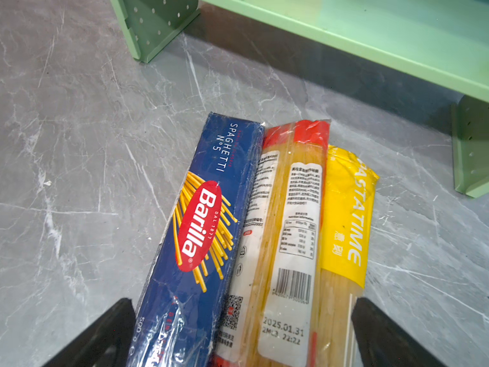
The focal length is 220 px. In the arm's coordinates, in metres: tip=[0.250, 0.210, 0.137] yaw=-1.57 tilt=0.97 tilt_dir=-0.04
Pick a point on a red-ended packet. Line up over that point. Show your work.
Red-ended packet: at (263, 340)
Spot straight below the gripper: (237, 309)
Gap right in the image ≈ 0.019 m
Gap up in the image ≈ -0.018 m
Image right, in the arm's axes = (cos(yaw), sin(yaw)) = (cos(-1.57), sin(-1.57)) = (0.001, -1.000)
Image up, in the arm's axes = (-sin(yaw), cos(yaw)) = (1.000, 0.001)
Move = gap right × image right + gap up × image up = 0.019 × (0.001, -1.000) + (-0.018) × (1.000, 0.001) = (-0.018, -0.019) m
Target = tip + move = (0.250, 0.210) + (-0.018, -0.019) = (0.232, 0.191) m
Length of the move = √((-0.018)² + (-0.019)²) = 0.026 m
Already lined up (within 0.02 m)? 0.026 ≥ 0.02, so no
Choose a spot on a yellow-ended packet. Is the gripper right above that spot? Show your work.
Yellow-ended packet: at (350, 179)
Spot straight below the gripper: (237, 309)
Gap right in the image ≈ 0.128 m
Gap up in the image ≈ 0.122 m
Image right, in the arm's axes = (cos(yaw), sin(yaw)) = (cos(-1.57), sin(-1.57)) = (0.001, -1.000)
Image up, in the arm's axes = (-sin(yaw), cos(yaw)) = (1.000, 0.001)
Move = gap right × image right + gap up × image up = 0.128 × (0.001, -1.000) + 0.122 × (1.000, 0.001) = (0.122, -0.128) m
Target = tip + move = (0.250, 0.210) + (0.122, -0.128) = (0.372, 0.082) m
Length of the move = √(0.122² + (-0.128)²) = 0.177 m
Lined up (within 0.02 m)? 0.177 ≥ 0.02, so no
